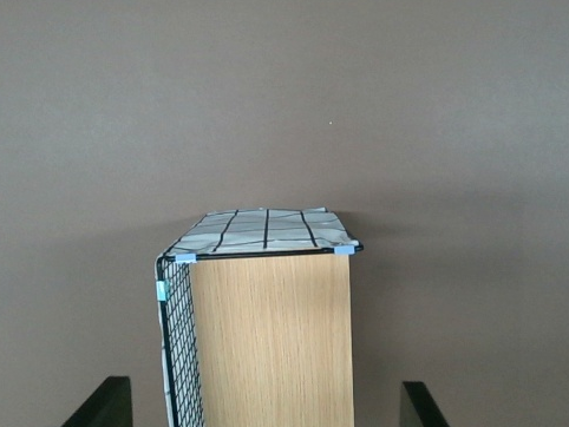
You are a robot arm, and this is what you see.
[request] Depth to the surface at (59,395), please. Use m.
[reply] Roughly 0.583 m from the viewpoint.
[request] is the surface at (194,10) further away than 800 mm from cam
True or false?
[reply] False
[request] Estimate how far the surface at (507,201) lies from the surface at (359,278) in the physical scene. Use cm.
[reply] Around 20.6 cm.
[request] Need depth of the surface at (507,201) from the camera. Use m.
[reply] Around 0.559 m.
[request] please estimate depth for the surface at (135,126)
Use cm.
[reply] Maybe 54.9 cm.
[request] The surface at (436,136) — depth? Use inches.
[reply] It's roughly 21.7 in from the lens.
